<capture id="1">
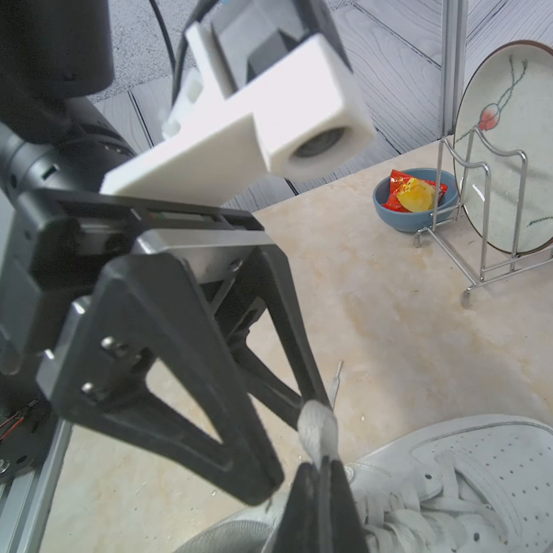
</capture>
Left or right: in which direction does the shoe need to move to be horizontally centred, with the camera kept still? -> Left
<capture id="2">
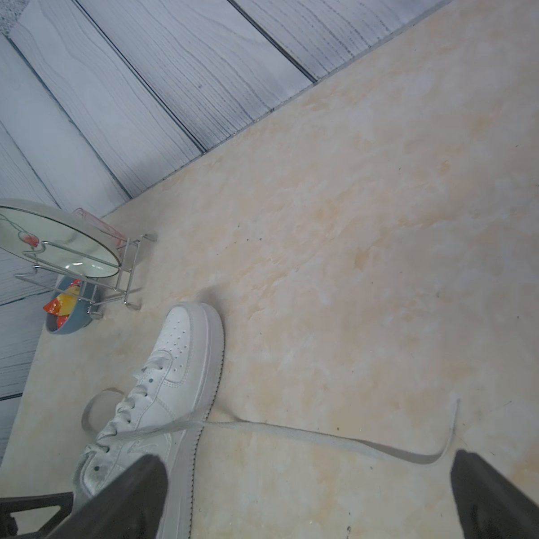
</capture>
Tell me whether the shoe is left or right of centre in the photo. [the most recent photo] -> Left
